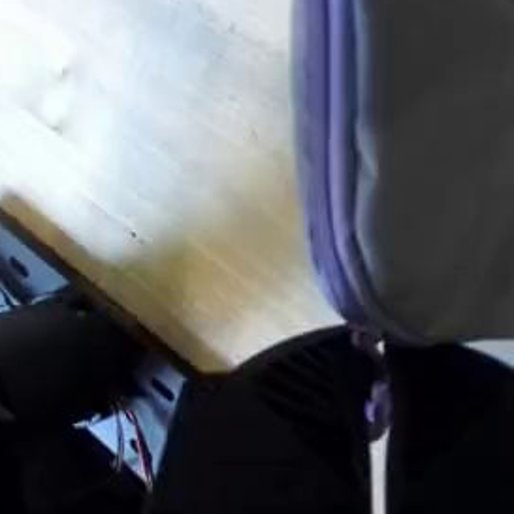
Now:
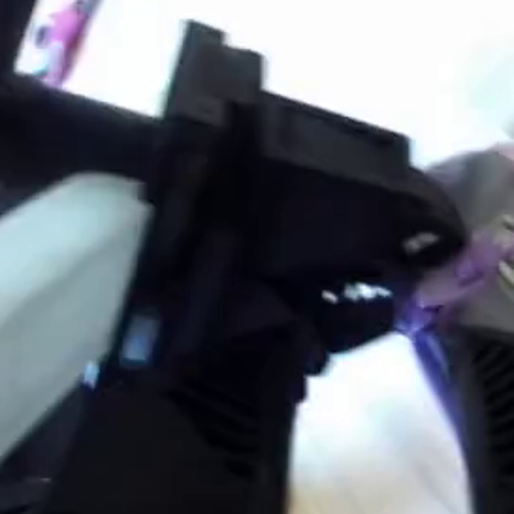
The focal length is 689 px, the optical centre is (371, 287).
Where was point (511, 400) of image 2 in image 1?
on the gripper
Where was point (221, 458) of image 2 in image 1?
on the gripper
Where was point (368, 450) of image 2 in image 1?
[254, 136]
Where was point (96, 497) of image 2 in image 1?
on the gripper
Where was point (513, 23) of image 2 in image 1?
out of view
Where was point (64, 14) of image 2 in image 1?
out of view
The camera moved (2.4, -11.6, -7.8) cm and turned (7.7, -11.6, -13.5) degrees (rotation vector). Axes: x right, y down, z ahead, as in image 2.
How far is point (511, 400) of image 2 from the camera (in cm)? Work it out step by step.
In image 1: it moves with the camera, so can't triangulate
Depth ≈ 14.5 cm
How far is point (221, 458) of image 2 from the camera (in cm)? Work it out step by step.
In image 1: it moves with the camera, so can't triangulate
Depth ≈ 12.8 cm
